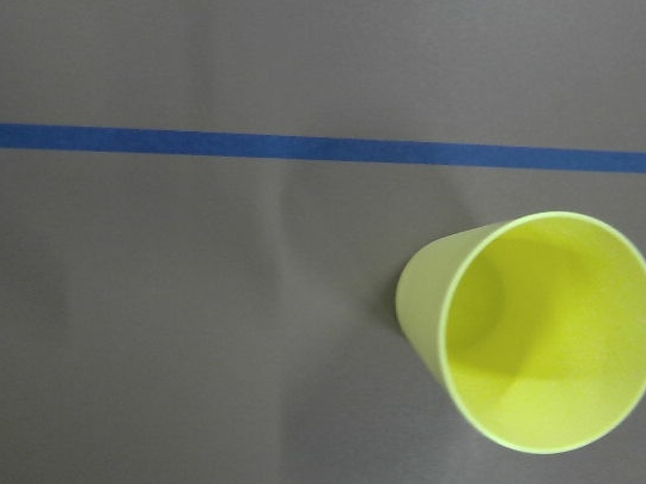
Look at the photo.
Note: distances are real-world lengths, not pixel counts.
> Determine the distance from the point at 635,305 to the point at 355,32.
157 mm
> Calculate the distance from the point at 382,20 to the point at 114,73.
118 mm
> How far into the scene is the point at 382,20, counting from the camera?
247 mm
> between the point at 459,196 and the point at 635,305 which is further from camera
The point at 459,196
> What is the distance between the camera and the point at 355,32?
245 mm
